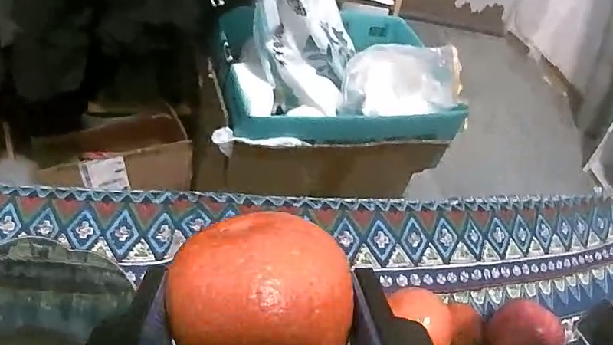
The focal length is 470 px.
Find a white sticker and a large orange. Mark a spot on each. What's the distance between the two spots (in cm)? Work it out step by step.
White sticker: pixel (99, 173), depth ≈ 74.1 cm
Large orange: pixel (257, 287), depth ≈ 9.4 cm
Difference across the image ≈ 25.6 cm
Depth difference = 74.1 - 9.4 = 64.7 cm
Total distance = √(difference across the image² + depth difference²) = √(25.6² + 64.7²) = 69.6 cm
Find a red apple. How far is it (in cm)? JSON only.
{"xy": [526, 336], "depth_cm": 31.9}
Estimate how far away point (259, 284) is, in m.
0.095
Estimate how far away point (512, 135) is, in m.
1.302
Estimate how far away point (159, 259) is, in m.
0.381
